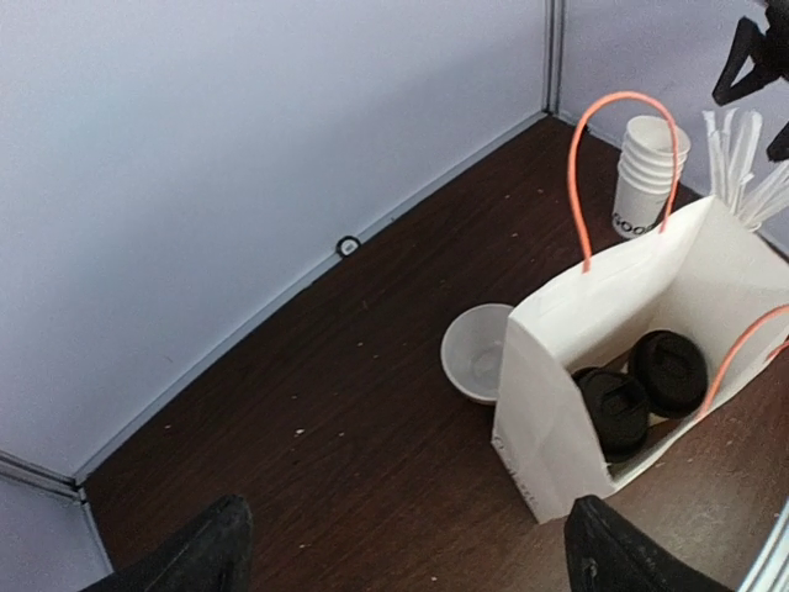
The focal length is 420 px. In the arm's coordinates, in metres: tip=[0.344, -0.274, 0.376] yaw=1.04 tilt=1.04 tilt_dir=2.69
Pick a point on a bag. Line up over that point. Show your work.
Bag: at (697, 278)
Going straight down, the gripper lands at: (453, 553)
Error right in the image ≈ 0.232 m
Error up in the image ≈ 0.186 m
Image right, in the arm's axes = (cos(yaw), sin(yaw)) = (cos(1.04), sin(1.04)) = (0.506, 0.862)
Image up, in the arm's axes = (-sin(yaw), cos(yaw)) = (-0.862, 0.506)
Move = error right × image right + error up × image up = 0.232 × (0.506, 0.862) + 0.186 × (-0.862, 0.506) = (-0.043, 0.294) m
Target = tip + move = (0.344, -0.274) + (-0.043, 0.294) = (0.301, 0.020) m
Length of the move = √((-0.043)² + 0.294²) = 0.297 m
Lined up to begin with (within 0.02 m)? 0.297 ≥ 0.02, so no
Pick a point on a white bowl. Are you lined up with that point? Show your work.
White bowl: at (472, 345)
Going straight down, the gripper lands at: (453, 553)
Error right in the image ≈ 0.032 m
Error up in the image ≈ 0.233 m
Image right, in the arm's axes = (cos(yaw), sin(yaw)) = (cos(1.04), sin(1.04)) = (0.506, 0.862)
Image up, in the arm's axes = (-sin(yaw), cos(yaw)) = (-0.862, 0.506)
Move = error right × image right + error up × image up = 0.032 × (0.506, 0.862) + 0.233 × (-0.862, 0.506) = (-0.185, 0.145) m
Target = tip + move = (0.344, -0.274) + (-0.185, 0.145) = (0.159, -0.129) m
Length of the move = √((-0.185)² + 0.145²) = 0.235 m
Lined up (within 0.02 m)? 0.235 ≥ 0.02, so no
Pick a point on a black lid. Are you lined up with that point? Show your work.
Black lid: at (667, 363)
Going straight down, the gripper lands at: (453, 553)
Error right in the image ≈ 0.209 m
Error up in the image ≈ 0.138 m
Image right, in the arm's axes = (cos(yaw), sin(yaw)) = (cos(1.04), sin(1.04)) = (0.506, 0.862)
Image up, in the arm's axes = (-sin(yaw), cos(yaw)) = (-0.862, 0.506)
Move = error right × image right + error up × image up = 0.209 × (0.506, 0.862) + 0.138 × (-0.862, 0.506) = (-0.013, 0.250) m
Target = tip + move = (0.344, -0.274) + (-0.013, 0.250) = (0.331, -0.024) m
Length of the move = √((-0.013)² + 0.250²) = 0.250 m
Lined up (within 0.02 m)? 0.250 ≥ 0.02, so no
